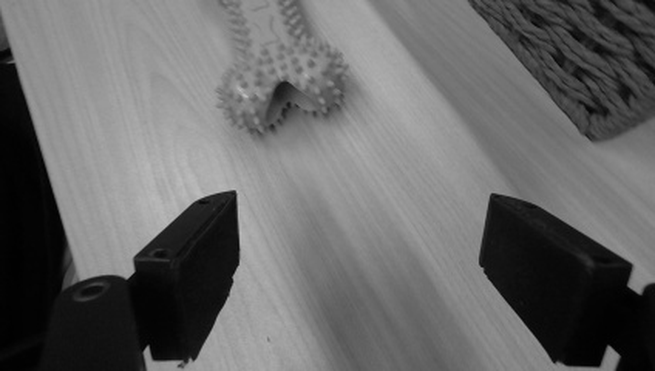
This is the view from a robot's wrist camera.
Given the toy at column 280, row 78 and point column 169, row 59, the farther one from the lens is point column 169, row 59.
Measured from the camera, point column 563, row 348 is 0.068 m away.
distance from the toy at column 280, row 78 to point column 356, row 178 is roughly 0.055 m
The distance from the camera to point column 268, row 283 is 0.144 m.
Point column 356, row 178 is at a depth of 0.153 m.
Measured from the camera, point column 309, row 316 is 0.138 m away.
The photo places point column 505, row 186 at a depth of 0.146 m.
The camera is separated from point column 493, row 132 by 0.153 m.
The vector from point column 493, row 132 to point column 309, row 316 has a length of 0.115 m.
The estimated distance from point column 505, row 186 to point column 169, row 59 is 0.183 m.
